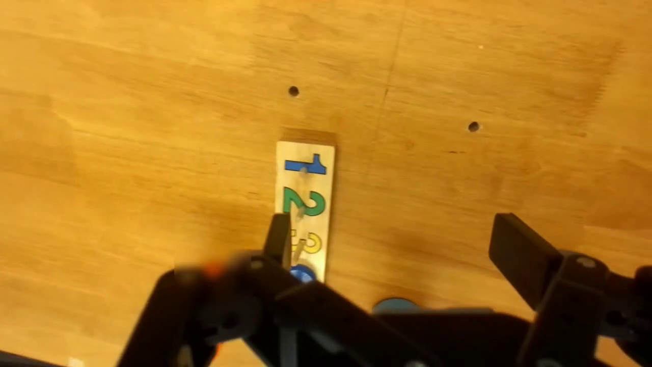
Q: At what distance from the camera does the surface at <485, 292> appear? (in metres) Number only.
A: 0.383
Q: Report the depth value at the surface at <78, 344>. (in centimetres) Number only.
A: 51.3
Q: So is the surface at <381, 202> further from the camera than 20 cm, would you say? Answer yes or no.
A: Yes
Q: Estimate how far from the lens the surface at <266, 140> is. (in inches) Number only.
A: 14.2
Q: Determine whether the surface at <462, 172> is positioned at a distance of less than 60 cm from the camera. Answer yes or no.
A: Yes
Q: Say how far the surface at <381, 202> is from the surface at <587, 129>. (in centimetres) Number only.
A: 18.4
